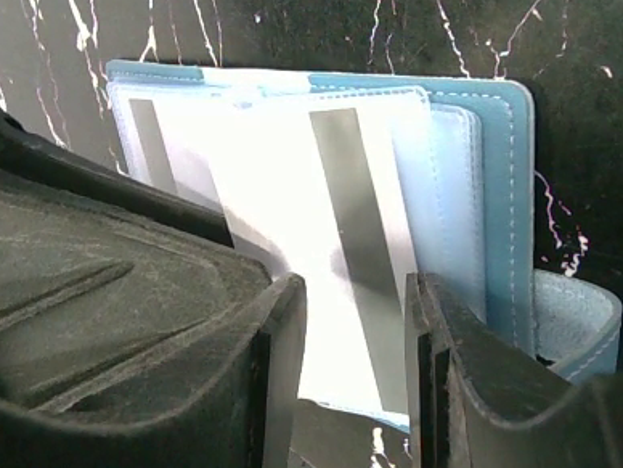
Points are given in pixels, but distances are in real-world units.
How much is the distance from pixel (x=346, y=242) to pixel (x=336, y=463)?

107 mm

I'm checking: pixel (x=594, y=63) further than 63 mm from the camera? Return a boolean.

true

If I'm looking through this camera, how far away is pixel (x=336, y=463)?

229 mm

